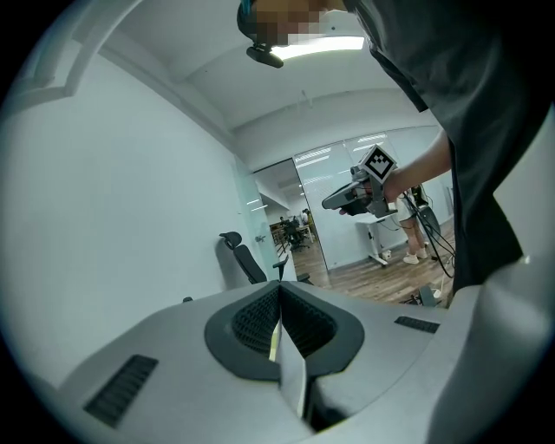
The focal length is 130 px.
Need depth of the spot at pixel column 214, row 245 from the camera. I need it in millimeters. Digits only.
1126
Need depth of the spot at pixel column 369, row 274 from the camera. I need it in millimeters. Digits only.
1670
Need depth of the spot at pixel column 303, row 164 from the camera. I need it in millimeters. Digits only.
2367
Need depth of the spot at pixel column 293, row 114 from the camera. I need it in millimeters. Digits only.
2199
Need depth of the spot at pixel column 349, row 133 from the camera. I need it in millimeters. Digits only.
2028
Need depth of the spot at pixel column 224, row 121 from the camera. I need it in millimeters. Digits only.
2177
